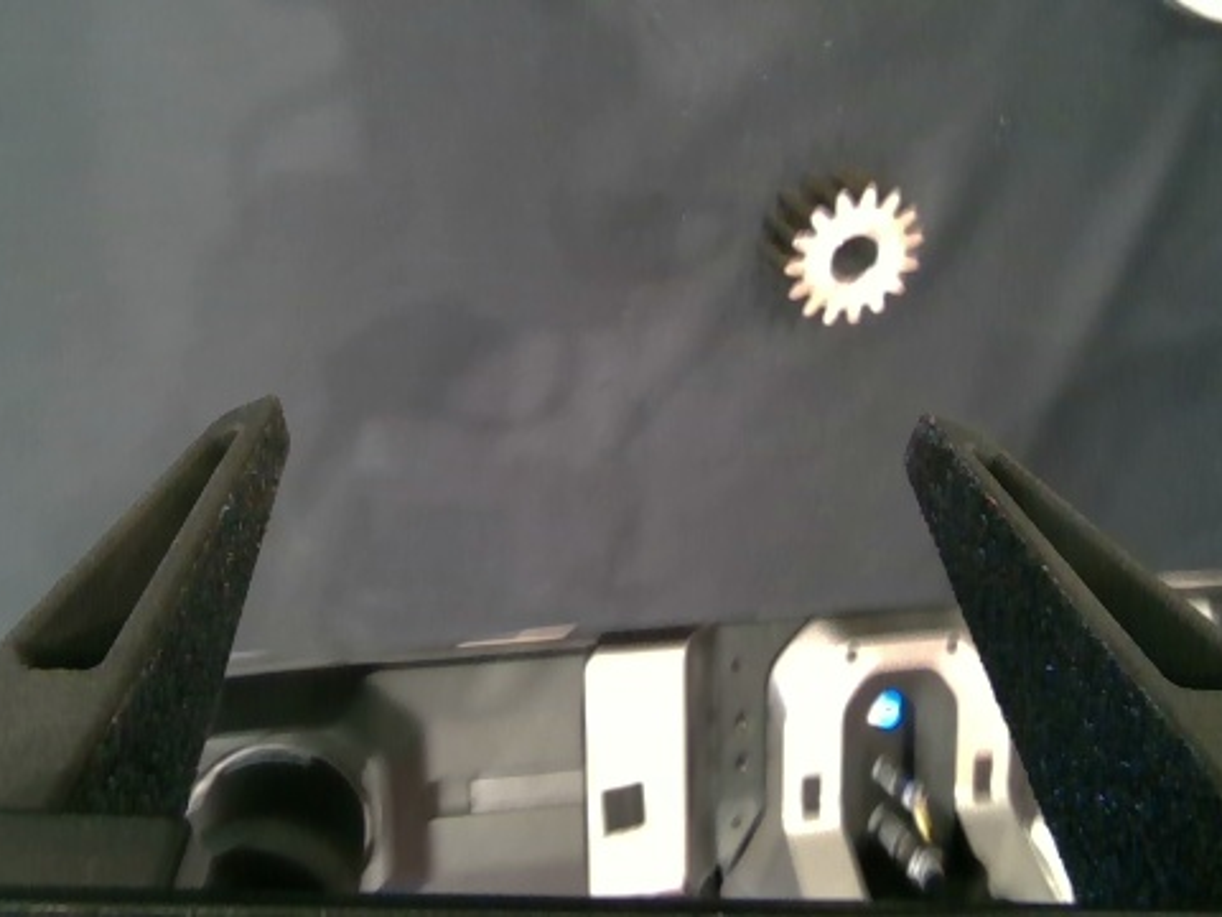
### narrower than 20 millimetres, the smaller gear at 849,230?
No.

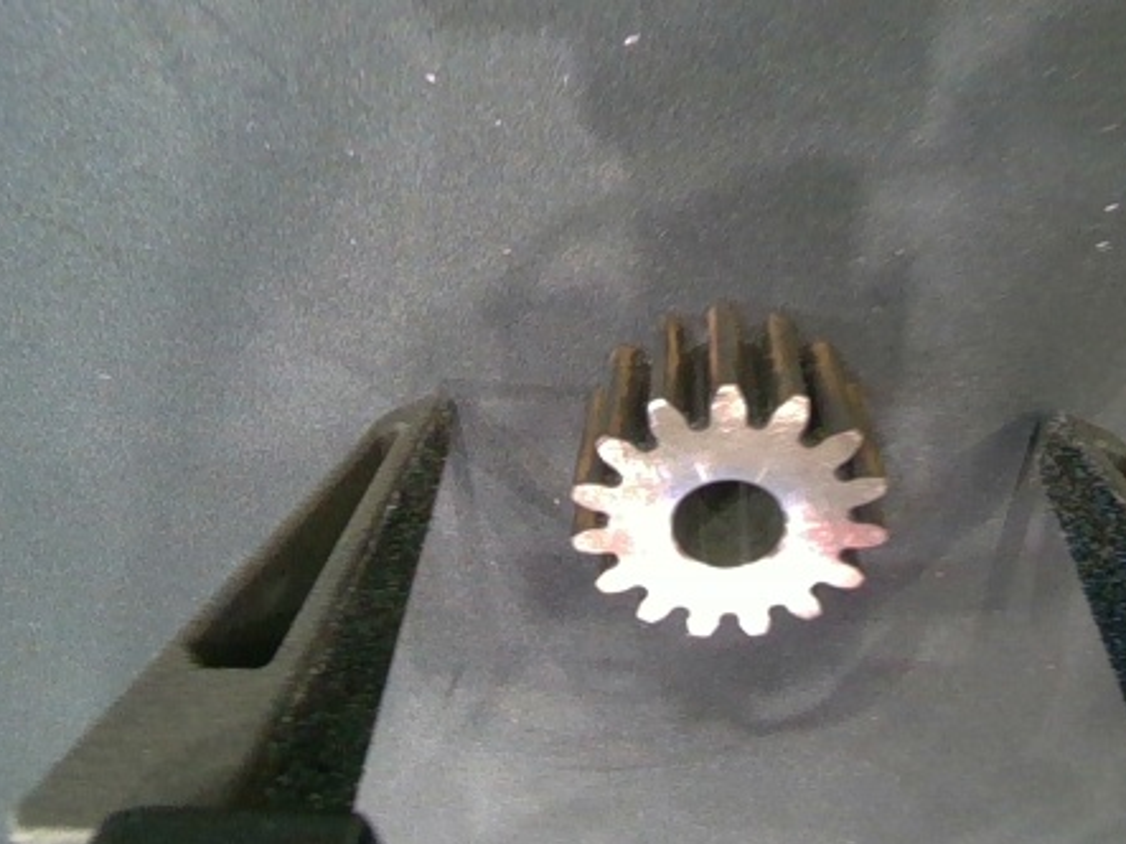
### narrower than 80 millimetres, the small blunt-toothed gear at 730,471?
Yes.

